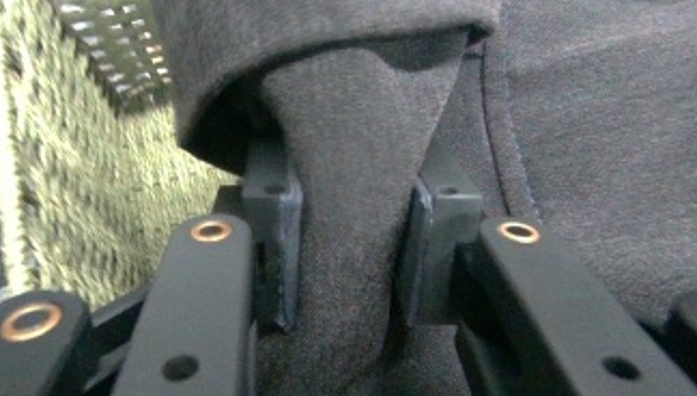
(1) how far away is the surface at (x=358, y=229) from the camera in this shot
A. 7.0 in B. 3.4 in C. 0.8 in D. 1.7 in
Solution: B. 3.4 in
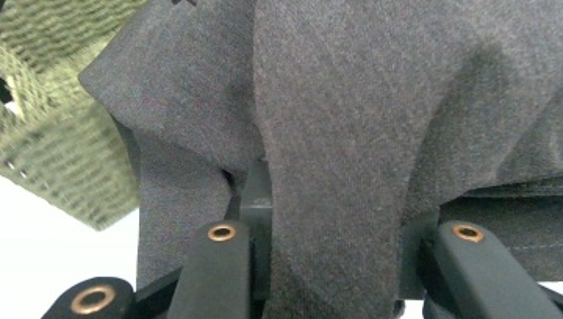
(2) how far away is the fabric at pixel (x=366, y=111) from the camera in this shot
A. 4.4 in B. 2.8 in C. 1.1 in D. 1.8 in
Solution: B. 2.8 in
